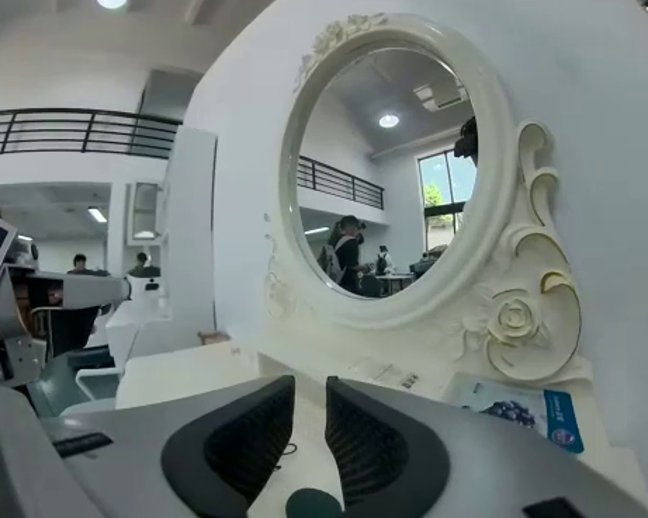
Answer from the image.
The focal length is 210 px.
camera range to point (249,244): 0.74 meters
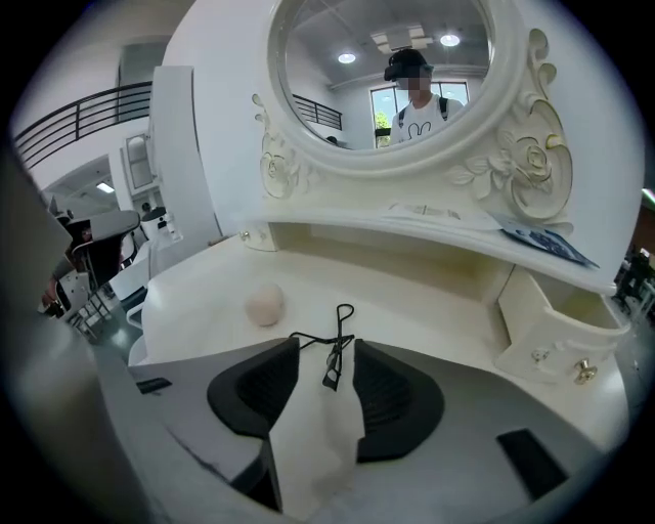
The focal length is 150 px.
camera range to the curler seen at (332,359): 0.12 meters
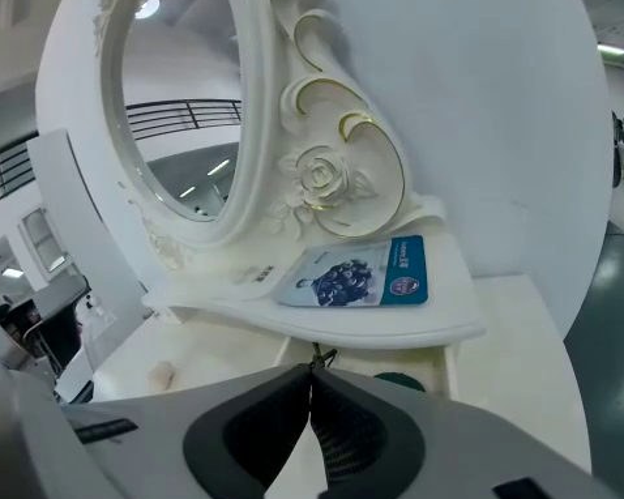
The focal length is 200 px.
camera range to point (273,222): 0.28 meters
